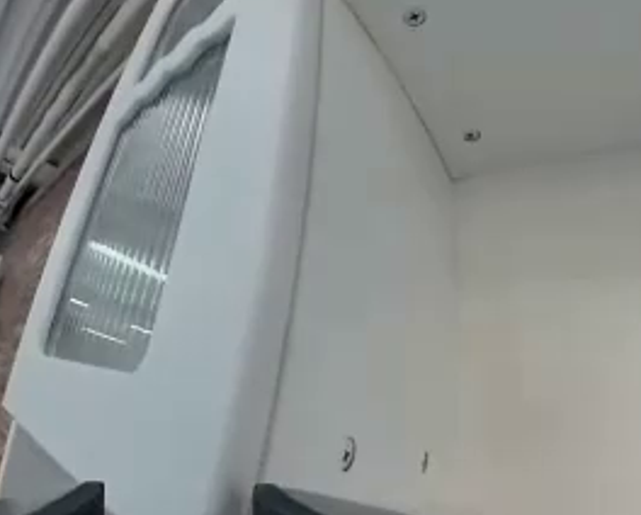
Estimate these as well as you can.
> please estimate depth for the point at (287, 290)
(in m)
approx. 0.122 meters
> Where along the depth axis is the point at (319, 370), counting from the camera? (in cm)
approx. 14.1 centimeters
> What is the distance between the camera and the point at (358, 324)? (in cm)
approx. 16.3 centimeters
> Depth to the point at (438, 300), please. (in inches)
approx. 11.1 inches
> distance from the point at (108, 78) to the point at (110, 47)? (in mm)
approx. 203 millimeters
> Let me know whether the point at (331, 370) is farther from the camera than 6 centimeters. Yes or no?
yes
